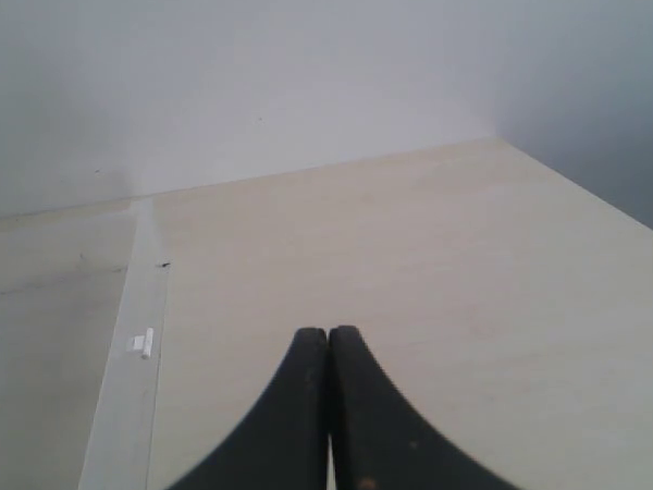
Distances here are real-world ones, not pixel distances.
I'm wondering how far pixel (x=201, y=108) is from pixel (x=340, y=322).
approx. 0.335 m
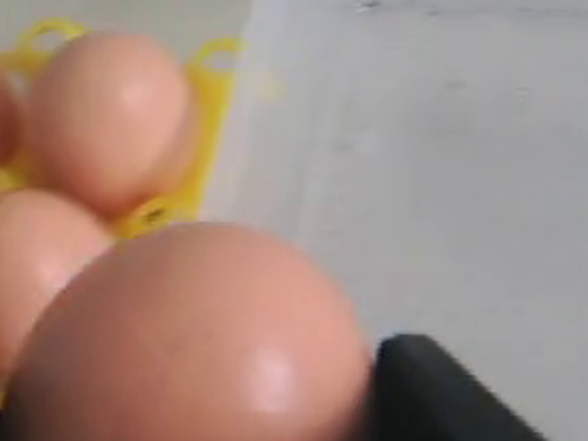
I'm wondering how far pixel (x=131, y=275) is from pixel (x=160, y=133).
approx. 0.137 m
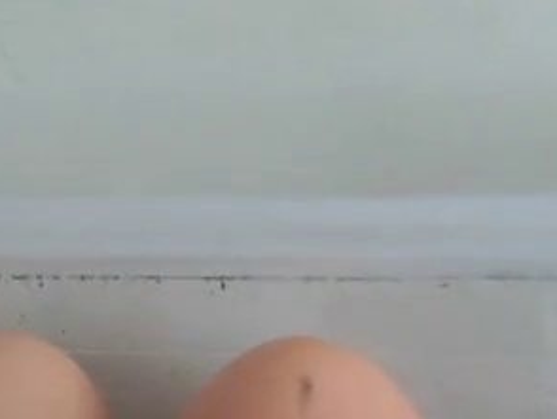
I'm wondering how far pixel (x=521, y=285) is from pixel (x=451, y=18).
approx. 0.049 m
